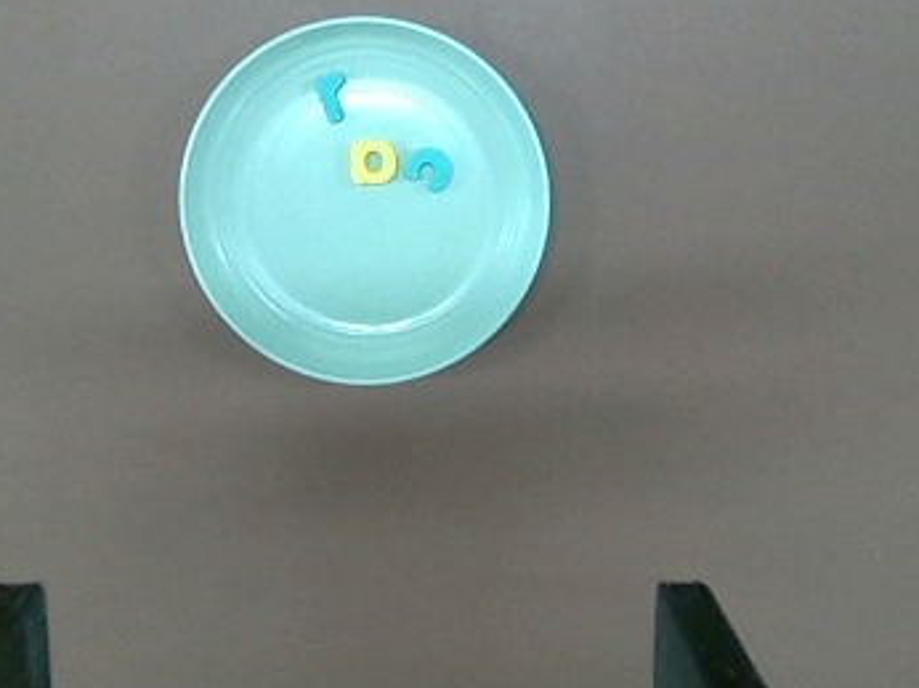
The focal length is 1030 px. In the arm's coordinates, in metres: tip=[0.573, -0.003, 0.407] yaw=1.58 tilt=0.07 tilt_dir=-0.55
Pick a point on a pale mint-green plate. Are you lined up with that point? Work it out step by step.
Pale mint-green plate: pixel (367, 285)
Where the gripper would land: (429, 218)
Offset right in the picture ≈ -0.035 m
Offset up in the picture ≈ -0.038 m
Picture right, in the arm's axes = (cos(yaw), sin(yaw)) = (cos(1.58), sin(1.58)) = (-0.009, 1.000)
Picture up, in the arm's axes = (-sin(yaw), cos(yaw)) = (-1.000, -0.009)
Move = offset right * picture right + offset up * picture up = -0.035 * (-0.009, 1.000) + (-0.038) * (-1.000, -0.009) = (0.038, -0.035) m
New position = tip + move = (0.573, -0.003) + (0.038, -0.035) = (0.611, -0.038) m
Length of the move = sqrt(0.038^2 + (-0.035)^2) = 0.052 m
Lined up (within 0.02 m)? 0.052 >= 0.02, so no
